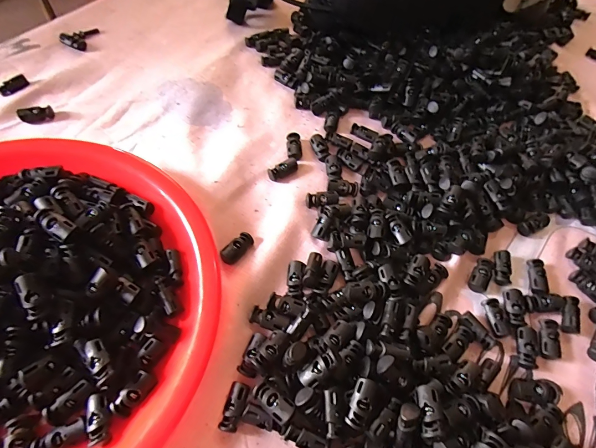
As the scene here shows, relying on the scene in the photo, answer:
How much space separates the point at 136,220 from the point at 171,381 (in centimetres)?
11.4

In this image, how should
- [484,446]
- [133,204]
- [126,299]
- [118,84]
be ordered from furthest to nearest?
1. [118,84]
2. [133,204]
3. [126,299]
4. [484,446]

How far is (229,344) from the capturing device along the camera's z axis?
0.751 feet

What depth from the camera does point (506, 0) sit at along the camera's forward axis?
1.320ft

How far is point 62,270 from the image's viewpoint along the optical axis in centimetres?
21.7

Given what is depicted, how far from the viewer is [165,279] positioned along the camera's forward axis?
23.5cm

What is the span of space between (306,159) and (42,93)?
263mm

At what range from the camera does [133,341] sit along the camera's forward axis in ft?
0.730

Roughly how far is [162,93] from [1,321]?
24.0cm

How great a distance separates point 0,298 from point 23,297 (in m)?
0.018

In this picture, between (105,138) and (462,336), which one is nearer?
(462,336)

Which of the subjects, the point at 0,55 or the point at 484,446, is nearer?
the point at 484,446

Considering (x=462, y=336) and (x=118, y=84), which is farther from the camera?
(x=118, y=84)

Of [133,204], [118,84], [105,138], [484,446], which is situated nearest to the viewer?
[484,446]

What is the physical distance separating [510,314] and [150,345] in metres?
0.255

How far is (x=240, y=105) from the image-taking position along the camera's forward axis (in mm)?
348

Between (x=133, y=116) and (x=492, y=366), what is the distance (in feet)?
1.201

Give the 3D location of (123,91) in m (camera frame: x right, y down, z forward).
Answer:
(-0.175, -0.132, 0.341)

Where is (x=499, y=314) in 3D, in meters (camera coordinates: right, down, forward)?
(0.148, 0.066, 0.250)

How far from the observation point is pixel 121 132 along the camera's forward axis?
323mm

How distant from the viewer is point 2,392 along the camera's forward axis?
0.641ft

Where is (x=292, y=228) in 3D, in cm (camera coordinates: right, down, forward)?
(-0.5, 0.3, 27.9)

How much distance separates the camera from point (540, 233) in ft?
0.968
